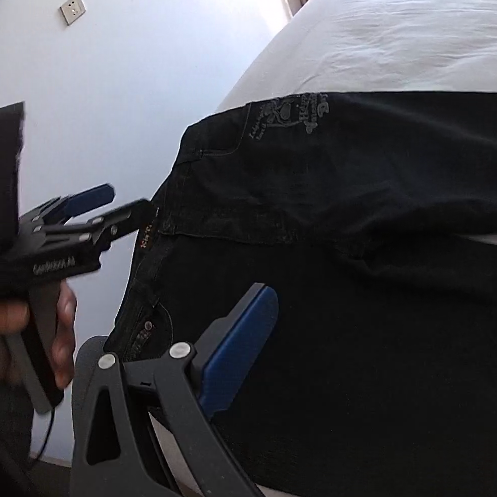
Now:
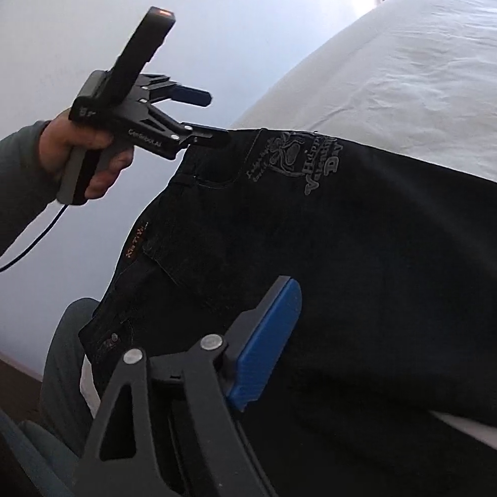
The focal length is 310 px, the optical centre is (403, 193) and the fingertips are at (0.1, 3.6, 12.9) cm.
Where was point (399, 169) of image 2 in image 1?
[378, 99]
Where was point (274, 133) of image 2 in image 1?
[263, 102]
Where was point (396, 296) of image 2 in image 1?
[409, 171]
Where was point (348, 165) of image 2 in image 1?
[337, 105]
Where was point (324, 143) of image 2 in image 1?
[311, 96]
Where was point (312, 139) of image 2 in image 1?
[299, 97]
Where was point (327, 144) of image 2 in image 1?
[313, 96]
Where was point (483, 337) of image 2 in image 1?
[483, 177]
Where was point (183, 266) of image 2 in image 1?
[212, 219]
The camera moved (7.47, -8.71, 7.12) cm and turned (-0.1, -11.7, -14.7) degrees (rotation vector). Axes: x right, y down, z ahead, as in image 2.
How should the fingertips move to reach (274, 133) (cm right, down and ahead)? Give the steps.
Match in image 1: (263, 102)
Lens distortion: noticeable, but triangulation still works here
Without the rotation = (263, 102) rotated by (0.1, 11.7, 14.7) degrees = (358, 84)
Disparity in x = 358 - 274 = 84 px
Pixels from centre = 358 - 403 = -45 px
Depth = (focal length * move right - pixels from centre * move ahead) / disparity = (310 * 7.47 - (-45) * 7.12) / 84 = (2315.7 - (-320.4)) / 84 = 2636.1 / 84 = 31.4 cm
Right of the camera: about -14.1 cm
Down from the camera: about -6.6 cm
Offset = (right, down, depth) - fingertips = (-14.1, -6.6, 31.4) - (0.1, 3.6, 12.9) = (-14.2, -10.2, 18.5) cm
Between the fingers? no
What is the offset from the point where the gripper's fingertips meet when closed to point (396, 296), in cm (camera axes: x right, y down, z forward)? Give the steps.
Match in image 1: (409, 171)
Lens distortion: small
Without the rotation = (409, 171) rotated by (0.1, 11.7, 14.7) degrees = (478, 180)
Disparity in y = 180 - 296 = -116 px
Pixels from centre = 180 - 193 = -13 px
Depth = (focal length * move down - pixels from centre * move ahead) / disparity = (310 * (-8.71) - (-13) * 7.12) / (-116) = (-2700.1 - (-92.56)) / (-116) = -2607.54 / (-116) = 22.5 cm
Right of the camera: about -0.6 cm
Down from the camera: about 7.8 cm
Offset = (right, down, depth) - fingertips = (-0.6, 7.8, 22.5) - (0.1, 3.6, 12.9) = (-0.7, 4.2, 9.6) cm
Between the fingers? no
